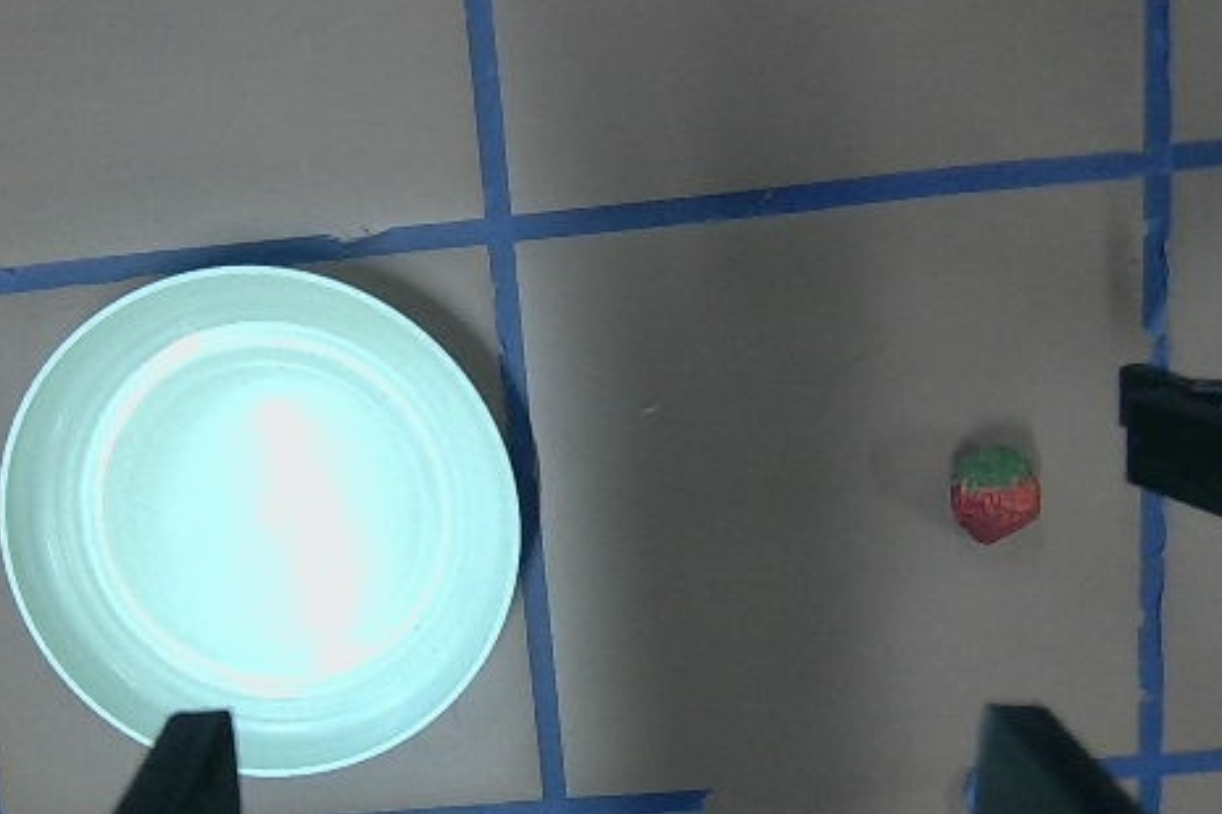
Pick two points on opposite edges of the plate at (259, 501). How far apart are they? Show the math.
True span ≈ 19.4 cm
Edges: (10, 440), (511, 595)
Apparent span = √((511 - 10)² + (595 - 440)²) = 524 px
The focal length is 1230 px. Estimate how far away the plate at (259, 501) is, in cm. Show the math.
Depth = focal length · true span / apparent span = 1230 · 19.4 / 524 = 45.5 cm
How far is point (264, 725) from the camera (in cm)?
48.7
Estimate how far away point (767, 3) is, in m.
0.43
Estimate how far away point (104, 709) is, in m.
0.48
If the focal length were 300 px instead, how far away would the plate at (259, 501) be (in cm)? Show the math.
Depth = focal length · true span / apparent span = 300 · 19.4 / 524 = 11.1 cm
